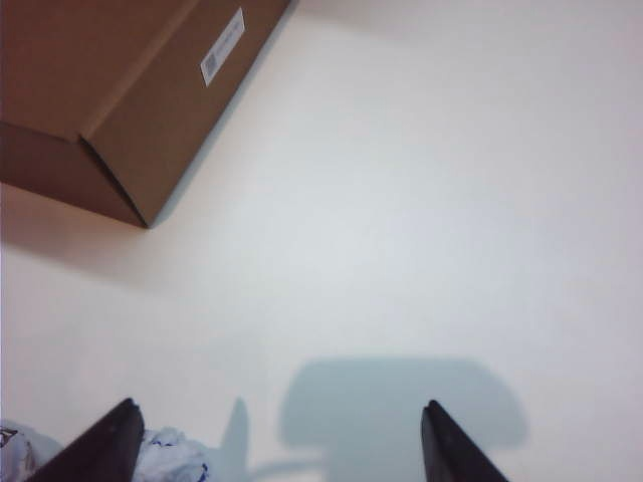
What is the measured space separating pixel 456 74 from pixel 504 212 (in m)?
0.086

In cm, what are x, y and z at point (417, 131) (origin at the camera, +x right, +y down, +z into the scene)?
(4.5, -5.4, 22.6)

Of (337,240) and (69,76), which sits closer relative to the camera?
(69,76)

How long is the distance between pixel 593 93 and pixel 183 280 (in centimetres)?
22.0

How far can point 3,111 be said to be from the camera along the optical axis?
159 mm

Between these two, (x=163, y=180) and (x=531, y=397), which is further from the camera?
(x=163, y=180)

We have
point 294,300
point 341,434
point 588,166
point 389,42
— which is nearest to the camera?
point 341,434

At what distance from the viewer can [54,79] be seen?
16.5 cm

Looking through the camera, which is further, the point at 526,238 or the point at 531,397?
the point at 526,238

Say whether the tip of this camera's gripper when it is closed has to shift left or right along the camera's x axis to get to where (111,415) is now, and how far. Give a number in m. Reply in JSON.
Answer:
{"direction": "left", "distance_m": 0.032}

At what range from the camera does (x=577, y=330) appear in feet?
0.579

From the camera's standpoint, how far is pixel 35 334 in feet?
0.599

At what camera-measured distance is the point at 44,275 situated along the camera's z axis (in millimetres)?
195

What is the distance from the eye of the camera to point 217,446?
0.529 ft

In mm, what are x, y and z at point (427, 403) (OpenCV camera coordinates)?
(36, 59, 166)

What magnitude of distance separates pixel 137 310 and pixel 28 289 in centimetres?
4.9

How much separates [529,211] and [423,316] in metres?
0.070

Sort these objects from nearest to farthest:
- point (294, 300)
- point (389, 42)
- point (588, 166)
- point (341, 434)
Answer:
point (341, 434)
point (294, 300)
point (588, 166)
point (389, 42)

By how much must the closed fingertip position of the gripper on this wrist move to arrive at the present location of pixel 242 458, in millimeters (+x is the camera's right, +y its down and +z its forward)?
(-20, 39, 63)

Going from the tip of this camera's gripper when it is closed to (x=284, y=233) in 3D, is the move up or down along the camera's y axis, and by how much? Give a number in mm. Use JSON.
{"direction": "up", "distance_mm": 40}

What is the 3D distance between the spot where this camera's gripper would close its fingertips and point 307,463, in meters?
0.074

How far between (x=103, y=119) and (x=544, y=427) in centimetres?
18.5

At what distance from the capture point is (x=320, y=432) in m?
0.162

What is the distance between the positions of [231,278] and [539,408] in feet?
0.416

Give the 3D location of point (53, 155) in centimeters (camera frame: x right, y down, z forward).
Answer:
(-9.8, -3.0, 16.5)

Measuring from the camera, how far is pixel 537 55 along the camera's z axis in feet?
0.813

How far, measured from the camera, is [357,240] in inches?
7.81
